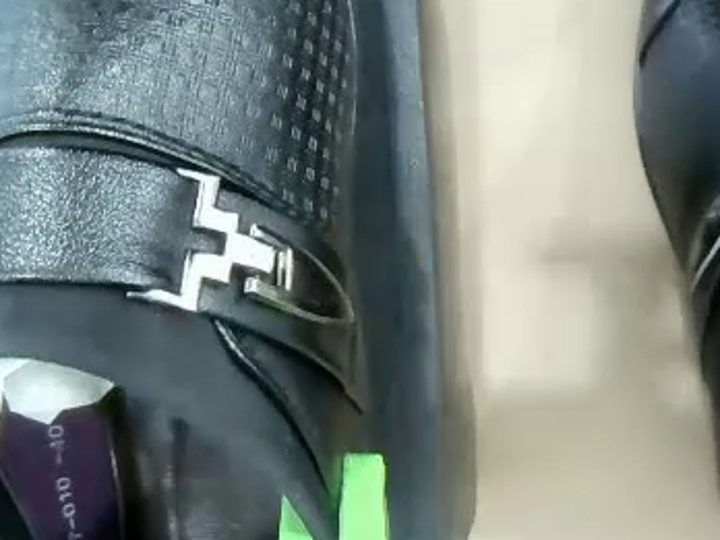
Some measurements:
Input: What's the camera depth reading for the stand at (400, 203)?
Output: ~20.4cm
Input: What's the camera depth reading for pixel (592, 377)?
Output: ~26.7cm
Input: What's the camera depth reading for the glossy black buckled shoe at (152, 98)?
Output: ~12.5cm
